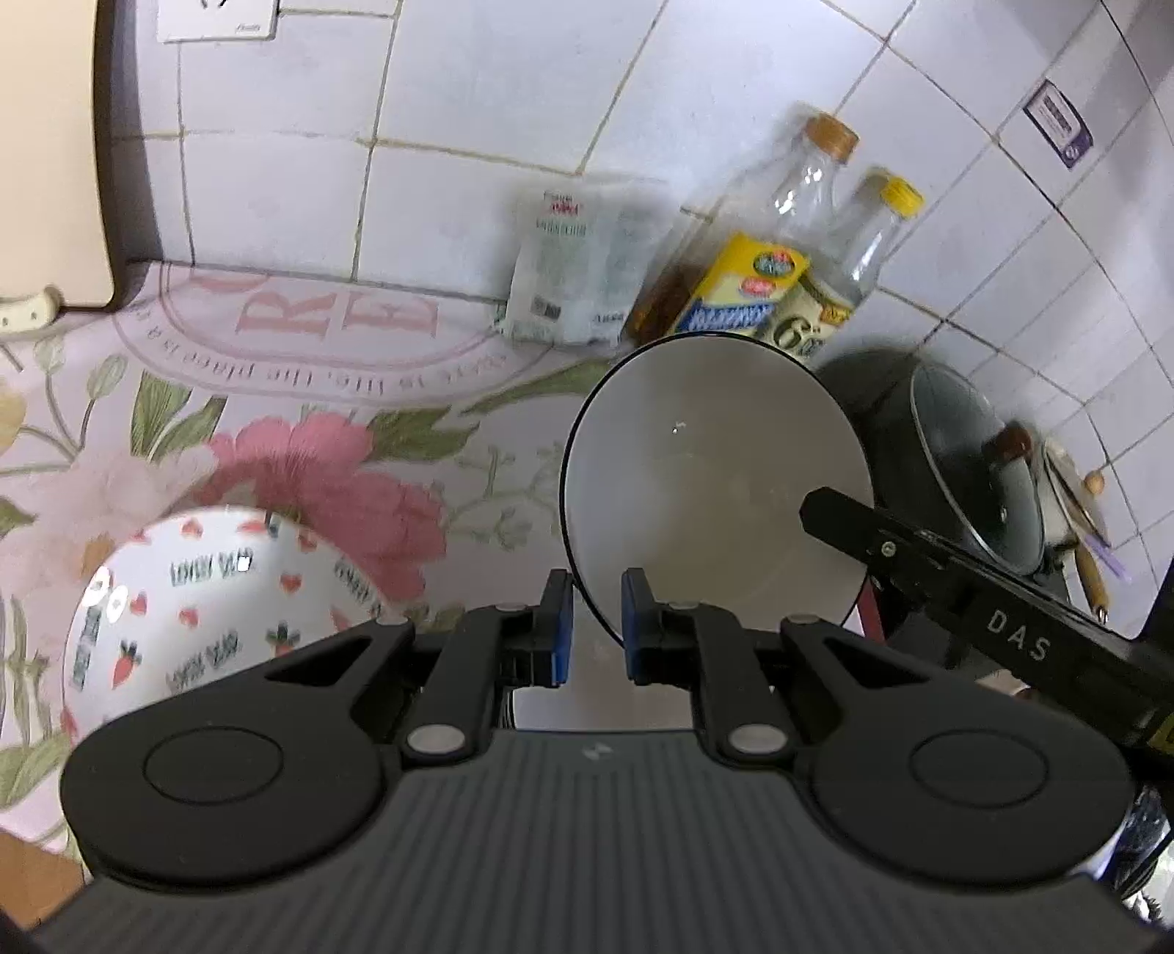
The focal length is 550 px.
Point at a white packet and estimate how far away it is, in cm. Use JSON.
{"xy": [579, 265], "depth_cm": 38.4}
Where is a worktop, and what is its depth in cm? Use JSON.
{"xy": [308, 352], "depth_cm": 36.1}
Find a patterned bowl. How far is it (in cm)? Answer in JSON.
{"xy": [213, 595], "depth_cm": 23.8}
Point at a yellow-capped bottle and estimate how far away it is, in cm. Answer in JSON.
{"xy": [843, 287], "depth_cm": 40.9}
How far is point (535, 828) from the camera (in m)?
0.046
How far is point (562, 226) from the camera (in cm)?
36.0
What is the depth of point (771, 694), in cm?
6.9
